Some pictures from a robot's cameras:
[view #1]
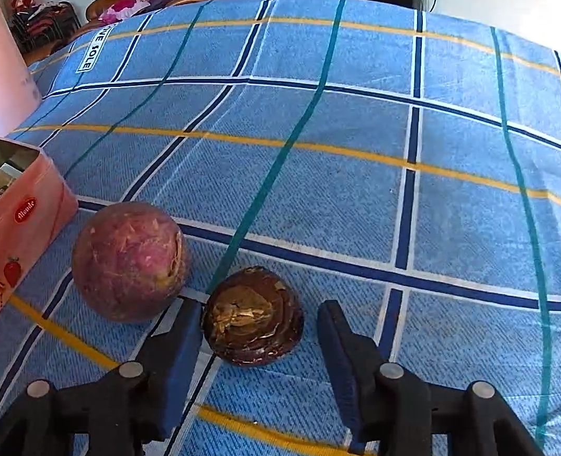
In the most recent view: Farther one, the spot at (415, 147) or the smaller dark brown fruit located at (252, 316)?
The spot at (415, 147)
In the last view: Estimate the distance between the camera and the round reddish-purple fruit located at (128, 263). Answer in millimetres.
104 millimetres
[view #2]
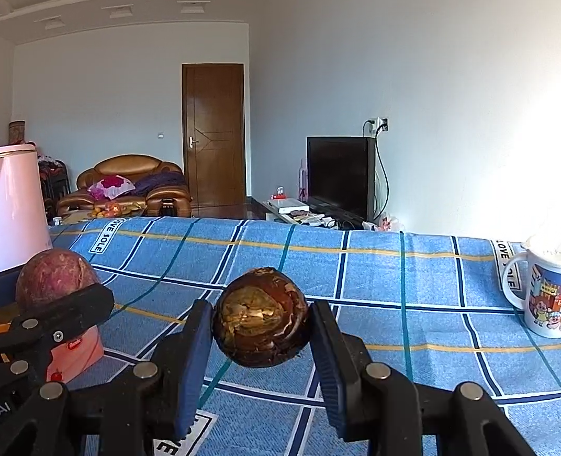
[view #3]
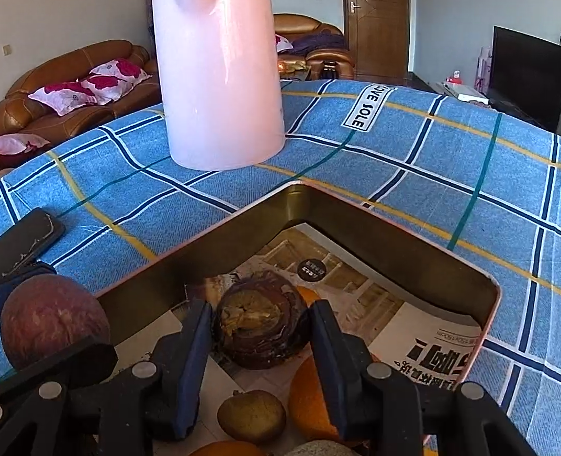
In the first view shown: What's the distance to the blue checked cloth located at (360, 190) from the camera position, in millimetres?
172 millimetres
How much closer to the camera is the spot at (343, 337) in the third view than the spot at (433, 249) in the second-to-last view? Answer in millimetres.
298 millimetres
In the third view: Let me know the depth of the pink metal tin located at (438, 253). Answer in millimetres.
160 millimetres
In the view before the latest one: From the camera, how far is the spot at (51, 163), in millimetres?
3264 millimetres
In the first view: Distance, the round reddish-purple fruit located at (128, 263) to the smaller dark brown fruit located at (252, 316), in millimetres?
47 millimetres
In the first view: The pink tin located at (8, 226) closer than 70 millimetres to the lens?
No
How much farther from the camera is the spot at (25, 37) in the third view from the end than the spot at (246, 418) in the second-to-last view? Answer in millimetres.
2079 millimetres
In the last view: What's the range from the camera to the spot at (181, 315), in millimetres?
181 millimetres
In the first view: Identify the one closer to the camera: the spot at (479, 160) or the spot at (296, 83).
The spot at (479, 160)
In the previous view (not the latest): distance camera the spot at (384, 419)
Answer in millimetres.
62 millimetres
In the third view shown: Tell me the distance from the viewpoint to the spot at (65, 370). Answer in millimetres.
75 millimetres
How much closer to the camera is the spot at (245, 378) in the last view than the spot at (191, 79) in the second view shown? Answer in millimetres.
3867 millimetres
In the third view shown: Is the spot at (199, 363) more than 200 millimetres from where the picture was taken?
No
